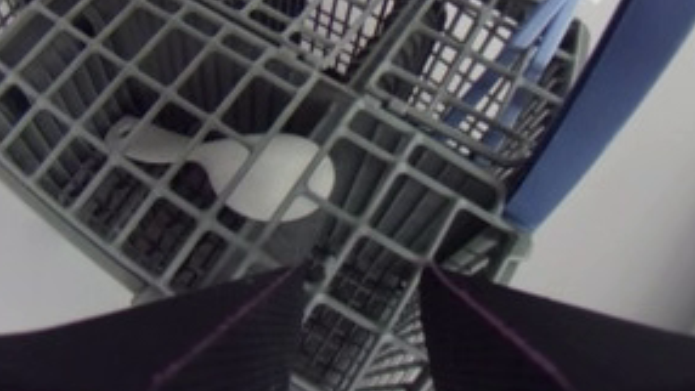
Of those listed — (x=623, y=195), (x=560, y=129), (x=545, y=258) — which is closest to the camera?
(x=560, y=129)

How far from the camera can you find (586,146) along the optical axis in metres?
0.107

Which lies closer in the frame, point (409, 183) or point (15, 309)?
point (409, 183)

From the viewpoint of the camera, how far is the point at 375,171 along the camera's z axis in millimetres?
138

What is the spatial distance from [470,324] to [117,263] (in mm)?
84

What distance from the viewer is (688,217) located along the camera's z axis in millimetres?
290

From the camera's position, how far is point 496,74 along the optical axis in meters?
0.153

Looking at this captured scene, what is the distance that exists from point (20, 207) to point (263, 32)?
17.0 centimetres

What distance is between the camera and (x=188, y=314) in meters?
0.069

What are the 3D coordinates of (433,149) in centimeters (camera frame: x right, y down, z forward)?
(2.1, -1.1, 13.7)

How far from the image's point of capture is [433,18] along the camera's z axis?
0.540ft

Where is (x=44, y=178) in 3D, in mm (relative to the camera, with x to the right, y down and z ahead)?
(-77, -3, 127)

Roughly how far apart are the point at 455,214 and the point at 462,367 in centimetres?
5.5

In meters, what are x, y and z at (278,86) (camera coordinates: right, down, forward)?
(-0.018, -0.028, 0.140)

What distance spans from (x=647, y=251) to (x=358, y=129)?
0.222m

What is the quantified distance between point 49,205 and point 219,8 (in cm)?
7.4

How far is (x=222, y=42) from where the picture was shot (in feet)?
0.475

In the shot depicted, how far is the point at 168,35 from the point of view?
0.146 metres

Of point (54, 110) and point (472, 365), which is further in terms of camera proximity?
point (54, 110)

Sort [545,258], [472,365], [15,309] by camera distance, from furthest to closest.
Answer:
[545,258] → [15,309] → [472,365]

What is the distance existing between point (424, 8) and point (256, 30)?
5.2 cm

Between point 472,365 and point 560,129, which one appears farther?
point 560,129

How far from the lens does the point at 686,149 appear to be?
31.1 cm
